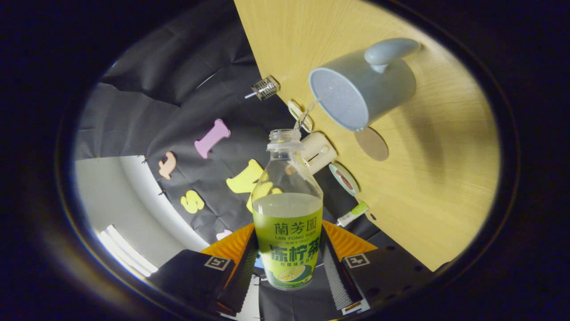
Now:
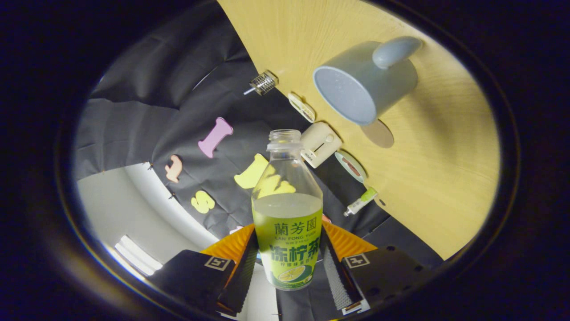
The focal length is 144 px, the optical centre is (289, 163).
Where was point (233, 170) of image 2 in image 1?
[226, 173]
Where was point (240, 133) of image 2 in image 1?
[237, 137]
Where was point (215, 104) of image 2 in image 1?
[216, 105]
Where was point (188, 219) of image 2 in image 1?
[176, 218]
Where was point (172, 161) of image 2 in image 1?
[167, 157]
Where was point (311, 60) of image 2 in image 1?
[313, 68]
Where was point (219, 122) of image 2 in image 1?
[218, 124]
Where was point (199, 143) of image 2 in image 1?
[196, 143]
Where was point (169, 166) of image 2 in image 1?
[163, 162]
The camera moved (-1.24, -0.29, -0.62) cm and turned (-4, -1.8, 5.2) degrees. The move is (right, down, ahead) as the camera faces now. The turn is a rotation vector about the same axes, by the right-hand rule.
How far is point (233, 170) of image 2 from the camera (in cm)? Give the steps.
Same point in image 1: (226, 173)
Lens distortion: small
With the camera's turn undone = (226, 173) rotated by (4, 1.8, -5.2) degrees = (232, 168)
Shift in y = 168 − 170 = -2 px, too small to triangulate
Depth by eye ≈ 89.1 cm
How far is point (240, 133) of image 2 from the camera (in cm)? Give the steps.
Same point in image 1: (237, 137)
Lens distortion: too large to triangulate
Depth by eye ≈ 80.3 cm
